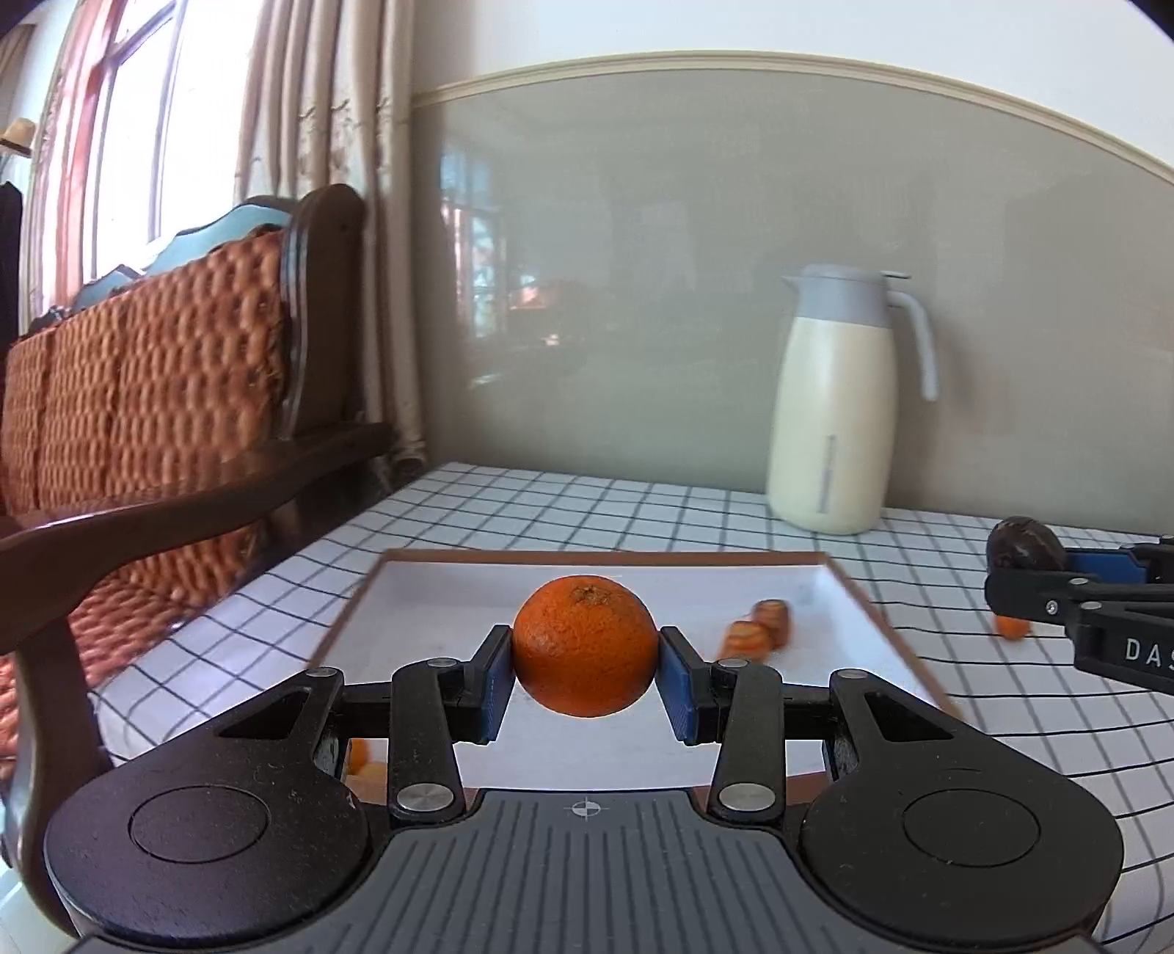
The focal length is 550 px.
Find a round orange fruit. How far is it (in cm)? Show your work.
Location: (585, 634)
Endpoints: (512, 646), (658, 646)
Apparent size = 658 - 512 = 146 px
True size ~ 3.6 cm
Depth = focal length * true size / apparent size = 550 * 3.6 / 146 = 13.6 cm
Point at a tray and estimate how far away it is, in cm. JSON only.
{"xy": [422, 604], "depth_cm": 39.7}
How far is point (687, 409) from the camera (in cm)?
68.4
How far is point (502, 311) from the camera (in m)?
0.712
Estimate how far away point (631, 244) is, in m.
0.636
